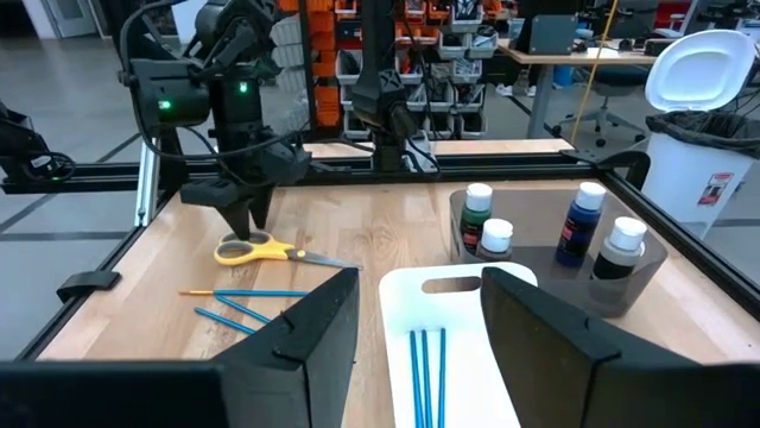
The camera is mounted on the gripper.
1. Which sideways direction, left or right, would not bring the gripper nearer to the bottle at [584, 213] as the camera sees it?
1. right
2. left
2. left
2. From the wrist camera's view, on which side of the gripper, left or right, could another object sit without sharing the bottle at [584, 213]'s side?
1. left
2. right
1. left
